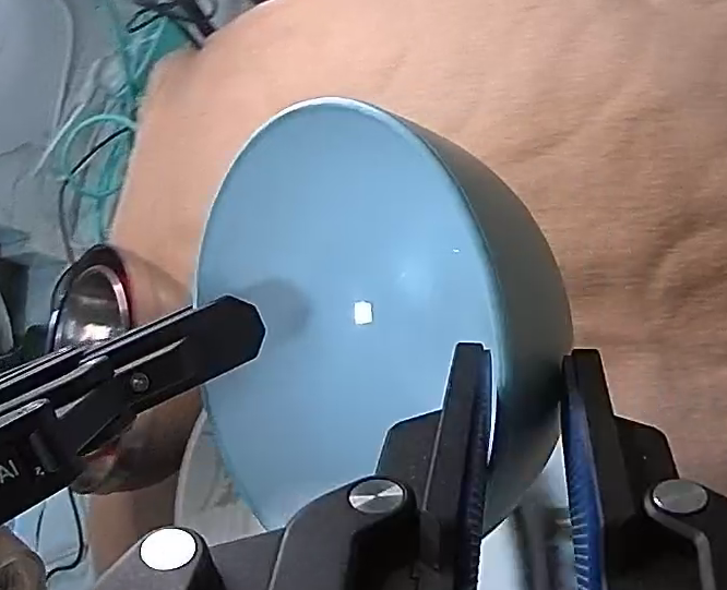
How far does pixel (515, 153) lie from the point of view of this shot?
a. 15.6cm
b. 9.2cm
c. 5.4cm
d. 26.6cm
d
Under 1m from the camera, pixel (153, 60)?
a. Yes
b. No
a
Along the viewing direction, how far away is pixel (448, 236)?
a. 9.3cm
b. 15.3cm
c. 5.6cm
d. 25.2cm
b
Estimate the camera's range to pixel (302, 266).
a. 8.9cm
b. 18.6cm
b
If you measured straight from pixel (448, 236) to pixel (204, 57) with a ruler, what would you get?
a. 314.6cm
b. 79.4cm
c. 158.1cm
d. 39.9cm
d
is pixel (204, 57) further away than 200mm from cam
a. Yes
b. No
a
